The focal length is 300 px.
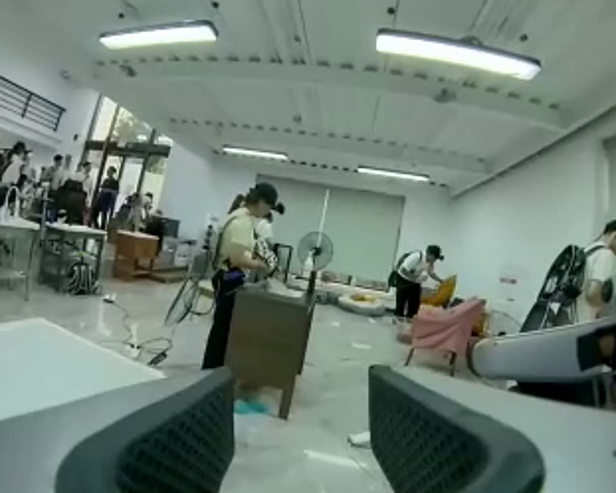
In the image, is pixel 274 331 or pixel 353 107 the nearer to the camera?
pixel 274 331

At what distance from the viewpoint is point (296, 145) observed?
4.528m

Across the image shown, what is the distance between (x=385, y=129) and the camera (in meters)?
3.938

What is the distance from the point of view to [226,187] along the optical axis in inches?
187.05

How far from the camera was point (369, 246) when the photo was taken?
15.215ft

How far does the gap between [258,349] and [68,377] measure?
3.812 feet

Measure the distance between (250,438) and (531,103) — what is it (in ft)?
12.373

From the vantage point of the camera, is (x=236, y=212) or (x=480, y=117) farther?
(x=480, y=117)

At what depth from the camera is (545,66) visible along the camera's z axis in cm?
188.7

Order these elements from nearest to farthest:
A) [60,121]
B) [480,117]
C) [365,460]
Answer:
[365,460] < [480,117] < [60,121]

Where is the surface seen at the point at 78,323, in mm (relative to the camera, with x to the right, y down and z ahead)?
(-2150, 754, 2363)

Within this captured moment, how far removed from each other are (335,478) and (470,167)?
4453mm

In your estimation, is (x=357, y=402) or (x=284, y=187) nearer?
(x=357, y=402)

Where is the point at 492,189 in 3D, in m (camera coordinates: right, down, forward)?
(2.994, -0.906, 4.354)

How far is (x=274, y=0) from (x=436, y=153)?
130.99 inches

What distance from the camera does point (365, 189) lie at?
4633 millimetres

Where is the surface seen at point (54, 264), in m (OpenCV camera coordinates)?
(-3.153, 0.262, 3.056)

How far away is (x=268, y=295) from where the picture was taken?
6.058 ft

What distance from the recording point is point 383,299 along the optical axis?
16.879 ft

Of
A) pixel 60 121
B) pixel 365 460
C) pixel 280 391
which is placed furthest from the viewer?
pixel 60 121

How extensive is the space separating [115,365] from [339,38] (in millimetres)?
2758

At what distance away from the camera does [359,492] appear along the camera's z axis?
1242 millimetres

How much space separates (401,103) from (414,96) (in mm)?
601
